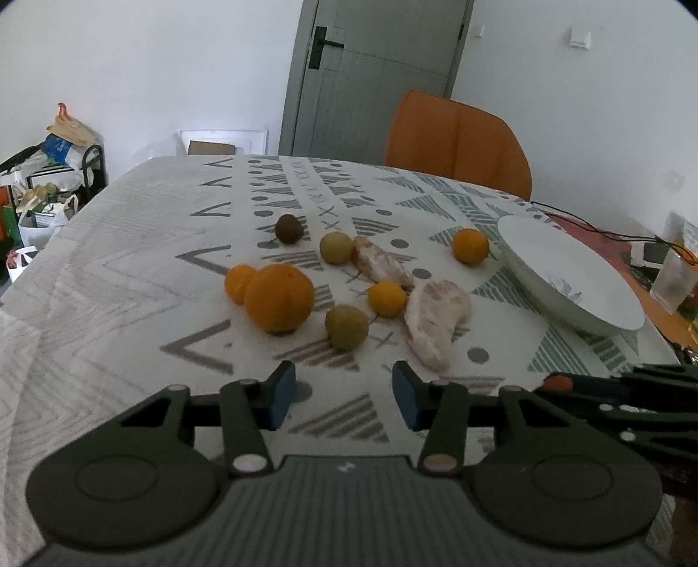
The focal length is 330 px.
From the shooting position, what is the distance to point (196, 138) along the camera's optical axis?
1418mm

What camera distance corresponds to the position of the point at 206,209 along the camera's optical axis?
0.993 ft

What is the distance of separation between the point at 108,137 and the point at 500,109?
1.997 metres

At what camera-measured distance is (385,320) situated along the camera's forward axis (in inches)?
8.89

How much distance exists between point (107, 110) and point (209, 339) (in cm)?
182.7

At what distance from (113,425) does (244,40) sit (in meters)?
1.734

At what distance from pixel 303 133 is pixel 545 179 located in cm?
119.5

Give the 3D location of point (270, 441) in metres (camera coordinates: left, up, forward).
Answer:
(0.036, -0.071, 0.140)

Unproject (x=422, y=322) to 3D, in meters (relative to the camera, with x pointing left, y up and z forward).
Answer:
(-0.049, -0.020, 0.205)

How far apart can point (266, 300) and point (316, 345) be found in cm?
4.1

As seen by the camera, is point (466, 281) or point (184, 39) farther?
point (184, 39)

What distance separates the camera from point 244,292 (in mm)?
199

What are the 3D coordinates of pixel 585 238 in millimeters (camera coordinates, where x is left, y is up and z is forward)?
(-505, 113, 545)

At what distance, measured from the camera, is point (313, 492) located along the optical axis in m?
0.051

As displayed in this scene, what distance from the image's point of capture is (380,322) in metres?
0.224

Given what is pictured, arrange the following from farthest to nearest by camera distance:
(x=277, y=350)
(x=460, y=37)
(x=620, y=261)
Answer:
(x=460, y=37) > (x=620, y=261) > (x=277, y=350)

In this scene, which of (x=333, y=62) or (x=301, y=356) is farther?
(x=333, y=62)

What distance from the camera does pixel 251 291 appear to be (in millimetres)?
183

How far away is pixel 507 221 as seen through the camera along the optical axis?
1.126 feet

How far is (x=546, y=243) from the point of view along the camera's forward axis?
1.188 ft

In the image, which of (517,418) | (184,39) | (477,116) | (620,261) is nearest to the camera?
(517,418)

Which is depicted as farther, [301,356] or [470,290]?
[470,290]

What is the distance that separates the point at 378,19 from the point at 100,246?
172.5 centimetres
